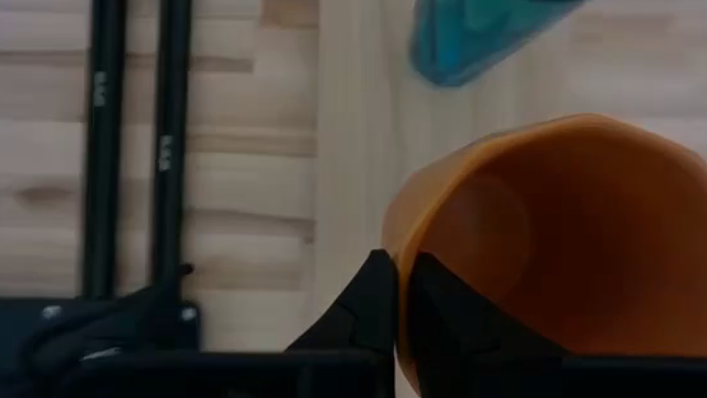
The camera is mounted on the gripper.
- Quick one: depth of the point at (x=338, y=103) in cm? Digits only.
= 31.6
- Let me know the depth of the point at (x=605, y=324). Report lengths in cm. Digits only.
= 13.3
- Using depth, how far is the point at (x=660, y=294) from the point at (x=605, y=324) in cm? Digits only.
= 1.9
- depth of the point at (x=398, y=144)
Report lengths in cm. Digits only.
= 31.6
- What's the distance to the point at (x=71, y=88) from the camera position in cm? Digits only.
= 35.2
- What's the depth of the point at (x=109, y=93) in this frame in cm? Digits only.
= 34.2
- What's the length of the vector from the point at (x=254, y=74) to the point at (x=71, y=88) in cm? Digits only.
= 15.5
